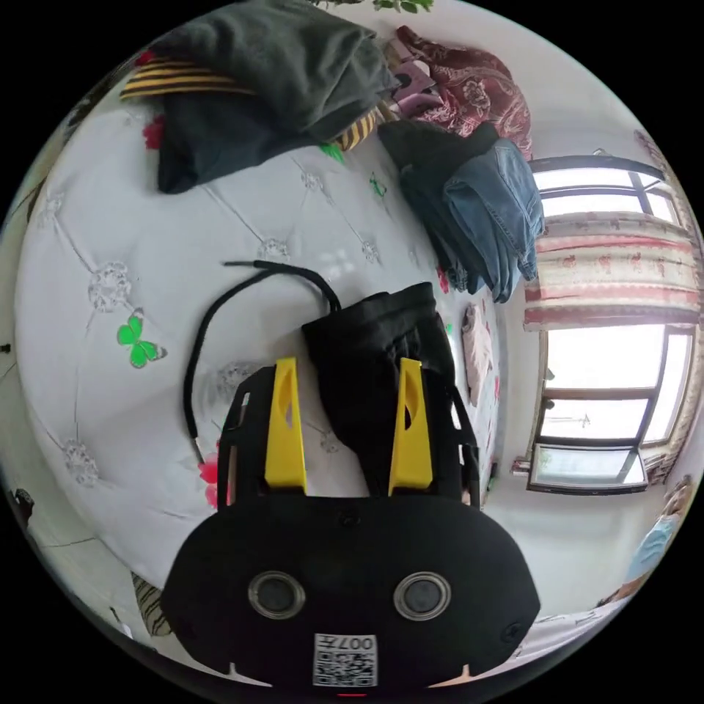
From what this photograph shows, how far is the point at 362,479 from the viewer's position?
247 mm

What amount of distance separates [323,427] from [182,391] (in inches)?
5.45

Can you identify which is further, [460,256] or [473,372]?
[473,372]

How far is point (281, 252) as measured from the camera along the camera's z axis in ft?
0.577

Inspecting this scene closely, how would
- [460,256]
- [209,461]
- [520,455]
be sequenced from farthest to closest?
1. [520,455]
2. [460,256]
3. [209,461]

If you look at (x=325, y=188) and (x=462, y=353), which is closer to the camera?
(x=325, y=188)

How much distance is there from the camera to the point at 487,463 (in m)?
1.364

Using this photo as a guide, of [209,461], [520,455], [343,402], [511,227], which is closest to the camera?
[209,461]

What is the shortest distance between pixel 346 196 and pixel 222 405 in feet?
0.980

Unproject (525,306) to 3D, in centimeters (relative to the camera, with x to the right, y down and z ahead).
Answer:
(134.4, -40.6, 124.6)

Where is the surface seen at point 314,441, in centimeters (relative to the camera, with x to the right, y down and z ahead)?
(-4.0, 8.5, 19.8)

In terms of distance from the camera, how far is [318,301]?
0.686 feet

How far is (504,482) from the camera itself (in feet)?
5.886

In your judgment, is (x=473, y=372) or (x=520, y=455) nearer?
(x=473, y=372)

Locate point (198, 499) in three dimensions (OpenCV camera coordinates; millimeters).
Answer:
(-123, 111, 111)

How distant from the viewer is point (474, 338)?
589mm

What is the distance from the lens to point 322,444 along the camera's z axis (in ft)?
0.675

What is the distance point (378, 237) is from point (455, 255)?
0.280 meters

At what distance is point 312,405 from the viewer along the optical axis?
200 mm

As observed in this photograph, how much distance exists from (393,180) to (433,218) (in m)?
0.120

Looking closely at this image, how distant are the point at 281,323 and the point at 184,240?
111 millimetres

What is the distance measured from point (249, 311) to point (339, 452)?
175 mm

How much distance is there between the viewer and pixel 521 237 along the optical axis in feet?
0.938
